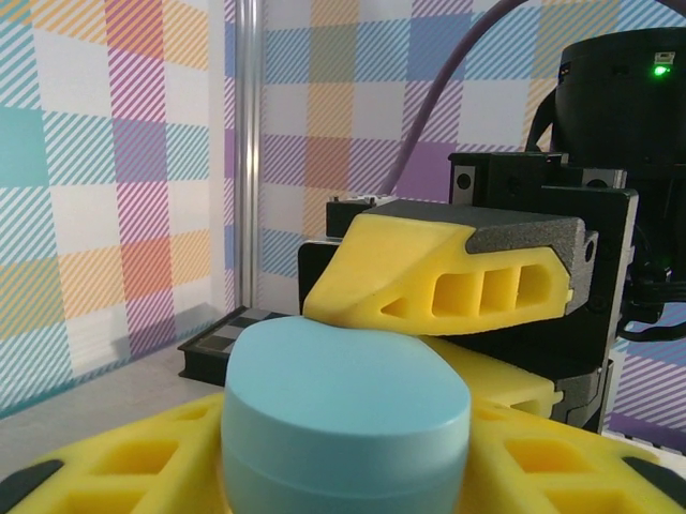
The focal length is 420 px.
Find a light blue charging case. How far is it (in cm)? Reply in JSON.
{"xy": [346, 420], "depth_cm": 5.7}
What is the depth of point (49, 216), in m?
0.514
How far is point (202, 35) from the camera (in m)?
0.669
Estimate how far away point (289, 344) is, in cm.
7.8
